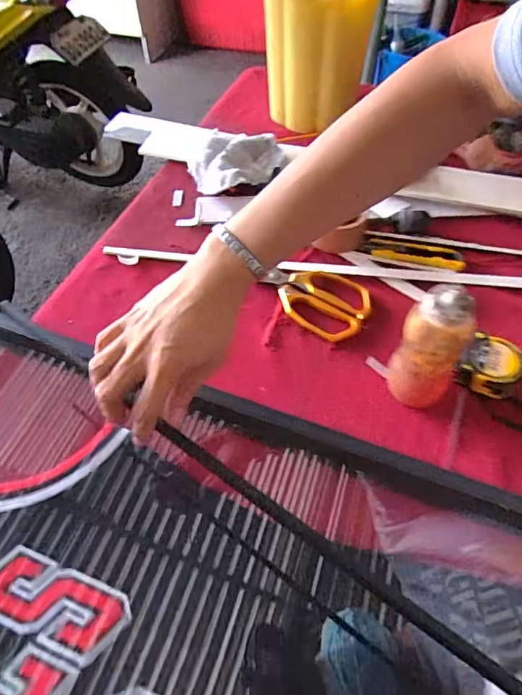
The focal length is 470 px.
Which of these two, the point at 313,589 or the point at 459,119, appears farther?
the point at 313,589

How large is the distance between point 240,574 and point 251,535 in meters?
0.038

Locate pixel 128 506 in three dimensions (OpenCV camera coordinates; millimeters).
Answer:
(-147, 172, 558)

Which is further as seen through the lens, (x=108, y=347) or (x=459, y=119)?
(x=108, y=347)

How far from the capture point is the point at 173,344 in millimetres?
362

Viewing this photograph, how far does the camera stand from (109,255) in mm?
672

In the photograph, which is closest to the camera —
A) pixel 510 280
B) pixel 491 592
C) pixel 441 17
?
pixel 510 280

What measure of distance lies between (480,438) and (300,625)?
26.7 cm

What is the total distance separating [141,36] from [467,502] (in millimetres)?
2755

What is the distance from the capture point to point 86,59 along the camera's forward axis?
4.407 feet

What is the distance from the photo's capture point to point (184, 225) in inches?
27.81

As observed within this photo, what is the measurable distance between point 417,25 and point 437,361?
2277mm

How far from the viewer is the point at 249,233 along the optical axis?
362mm

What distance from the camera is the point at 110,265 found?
0.661m

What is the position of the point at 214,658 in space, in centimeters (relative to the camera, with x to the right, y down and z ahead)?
(-4.2, 28.5, 48.4)

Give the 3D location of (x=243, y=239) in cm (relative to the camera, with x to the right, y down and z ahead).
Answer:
(-1.3, -8.8, 36.5)

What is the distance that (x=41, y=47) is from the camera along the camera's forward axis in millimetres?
1301

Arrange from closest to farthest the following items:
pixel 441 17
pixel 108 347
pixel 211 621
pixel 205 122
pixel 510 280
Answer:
pixel 108 347 → pixel 211 621 → pixel 510 280 → pixel 205 122 → pixel 441 17

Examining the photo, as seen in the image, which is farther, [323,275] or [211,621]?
[323,275]

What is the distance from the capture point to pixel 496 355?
1.747 ft

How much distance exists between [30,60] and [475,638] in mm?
1782

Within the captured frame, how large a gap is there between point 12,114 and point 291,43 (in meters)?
1.132

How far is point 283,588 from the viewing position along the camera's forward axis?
527mm
